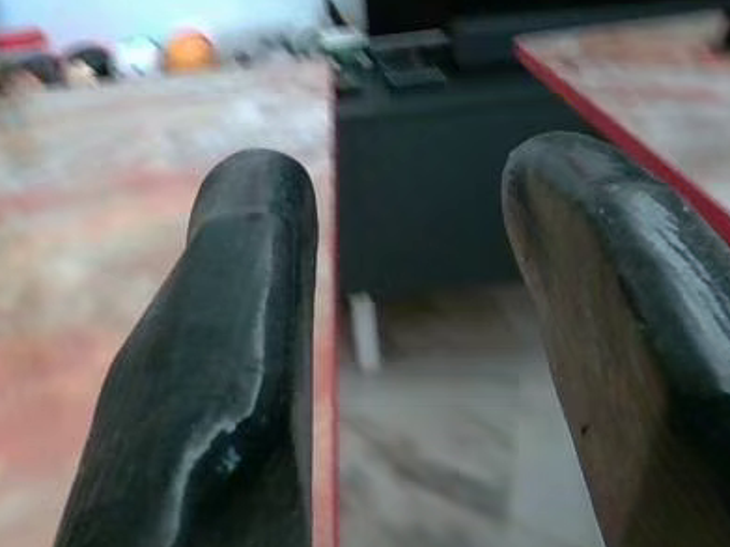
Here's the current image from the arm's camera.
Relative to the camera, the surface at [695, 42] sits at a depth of 28.6 inches.
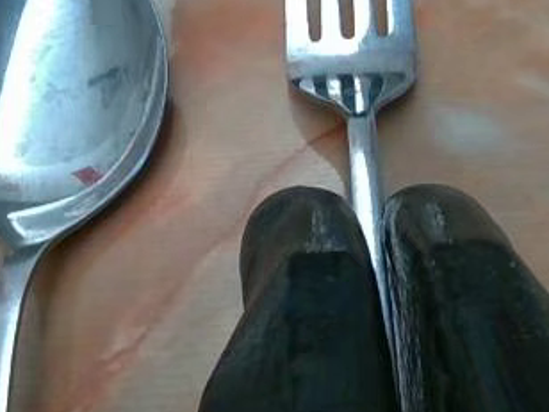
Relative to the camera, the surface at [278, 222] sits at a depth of 3.5 inches.
